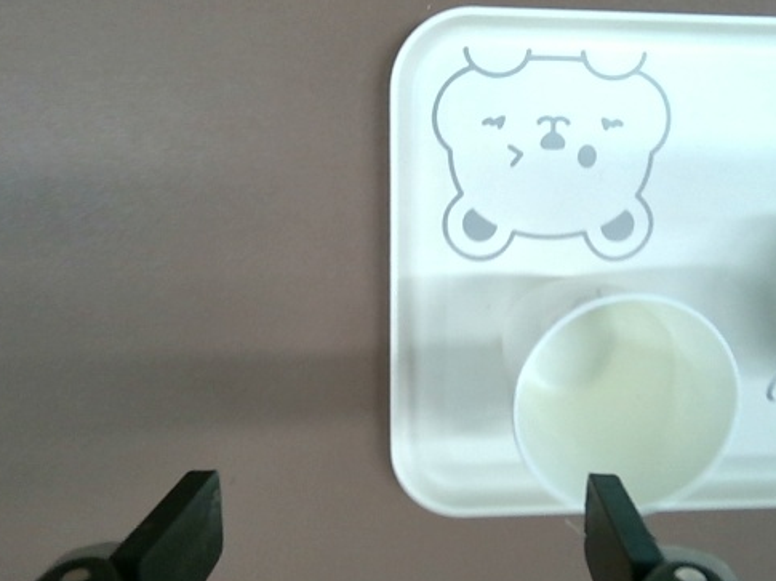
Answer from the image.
### How far must the end effector travel sideways and vertically to aim directly at the cup at <626, 376>? Give it in cm. Roughly is fine. Return JSON. Positive means right and up.
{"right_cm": 10, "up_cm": 0}

### Give the fingertip-relative position of the tray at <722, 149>, gripper frame. Give it in cm. Roughly is fine. Return JSON. Positive means right and up and forward.
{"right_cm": 13, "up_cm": 11, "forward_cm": 12}

### I need the approach-axis distance from the fingertips to the cup at <626, 376>. Give it in cm. Roughly is fine. Return JSON.
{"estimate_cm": 12}

